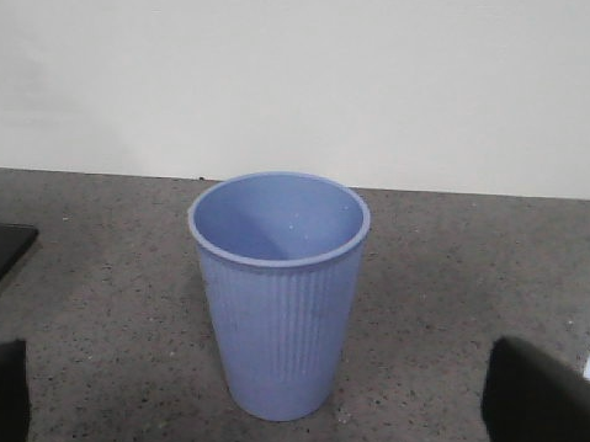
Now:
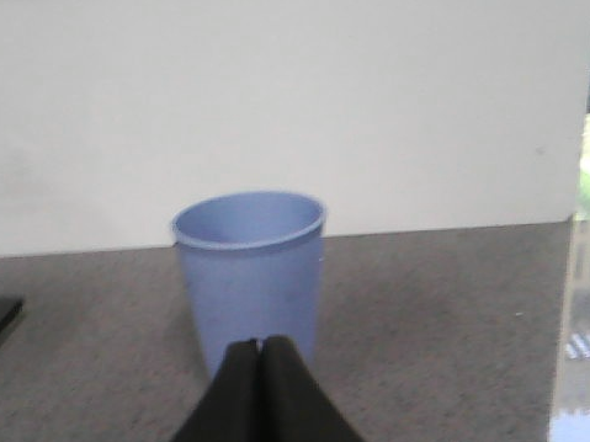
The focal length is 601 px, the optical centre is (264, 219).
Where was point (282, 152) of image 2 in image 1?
[331, 92]
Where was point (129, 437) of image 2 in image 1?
[136, 421]
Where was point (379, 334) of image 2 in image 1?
[413, 327]
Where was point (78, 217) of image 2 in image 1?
[102, 136]
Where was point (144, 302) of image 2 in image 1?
[165, 248]
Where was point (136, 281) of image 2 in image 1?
[158, 219]
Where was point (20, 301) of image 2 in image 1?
[35, 230]
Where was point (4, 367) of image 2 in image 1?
[14, 310]
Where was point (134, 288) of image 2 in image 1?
[156, 228]
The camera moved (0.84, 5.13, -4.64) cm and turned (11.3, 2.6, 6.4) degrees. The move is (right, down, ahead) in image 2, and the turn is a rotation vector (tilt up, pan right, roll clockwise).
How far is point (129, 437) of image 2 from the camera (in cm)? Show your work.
In image 1: (136, 421)
Lens distortion: small
Corrected for the turn = (136, 421) rotated by (-11.3, -2.6, -6.4) degrees = (126, 584)
Disparity in y = 584 - 437 = 147 px
Pixels from centre = 584 - 219 = 365 px
Depth = (focal length × move down - pixels from centre × move ahead) / disparity = (601 × 5.13 - 365 × (-4.64)) / 147 = (3083.13 - (-1693.6)) / 147 = 4776.73 / 147 = 32.5 cm
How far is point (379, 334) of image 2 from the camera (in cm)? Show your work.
In image 1: (413, 327)
Lens distortion: small
Corrected for the turn = (413, 327) rotated by (-11.3, -2.6, -6.4) degrees = (410, 436)
Disparity in y = 436 - 334 = 102 px
Pixels from centre = 436 - 219 = 217 px
Depth = (focal length × move down - pixels from centre × move ahead) / disparity = (601 × 5.13 - 217 × (-4.64)) / 102 = (3083.13 - (-1006.88)) / 102 = 4090.01 / 102 = 40.1 cm
